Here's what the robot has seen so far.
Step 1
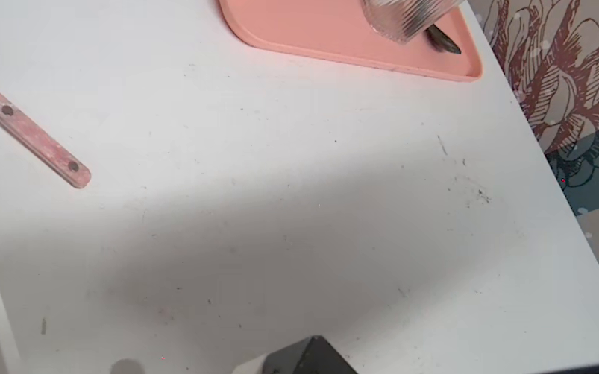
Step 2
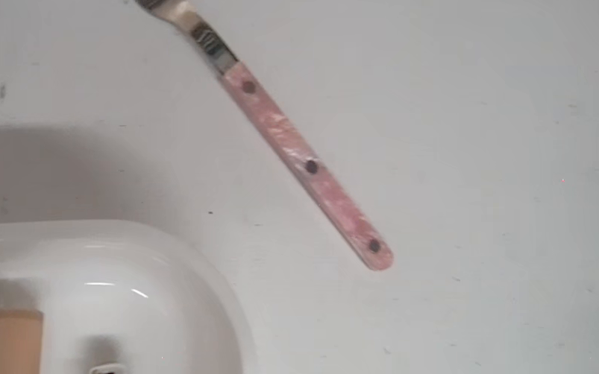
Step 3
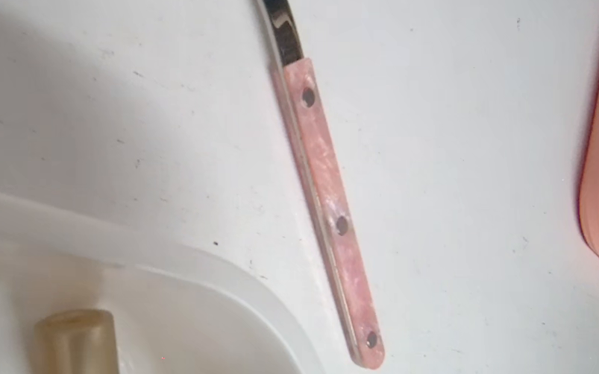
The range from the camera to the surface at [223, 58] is 17.2 centimeters.
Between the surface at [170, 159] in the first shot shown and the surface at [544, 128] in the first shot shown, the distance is 63.2 centimeters.
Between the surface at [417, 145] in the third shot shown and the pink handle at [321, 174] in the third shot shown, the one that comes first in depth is the pink handle at [321, 174] in the third shot shown.
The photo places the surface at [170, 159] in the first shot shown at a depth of 33.0 centimeters.
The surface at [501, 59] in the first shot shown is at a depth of 84.2 centimeters.
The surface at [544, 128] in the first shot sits 81.4 centimeters from the camera.
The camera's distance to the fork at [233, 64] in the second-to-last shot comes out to 24.2 centimeters.
